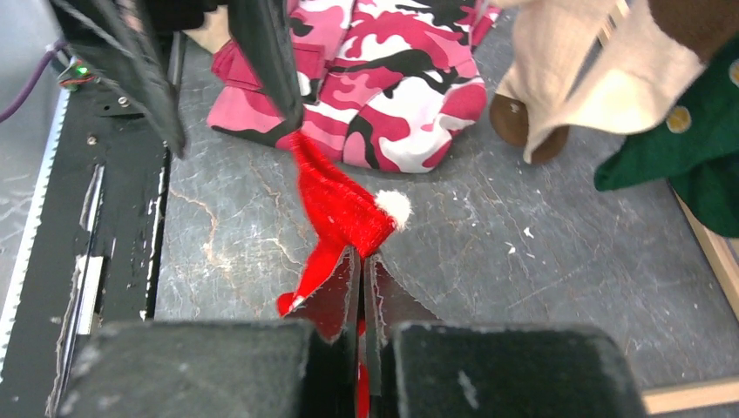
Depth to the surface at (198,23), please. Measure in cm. 18.1 centimeters
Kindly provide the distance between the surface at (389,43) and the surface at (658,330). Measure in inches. 14.6 inches
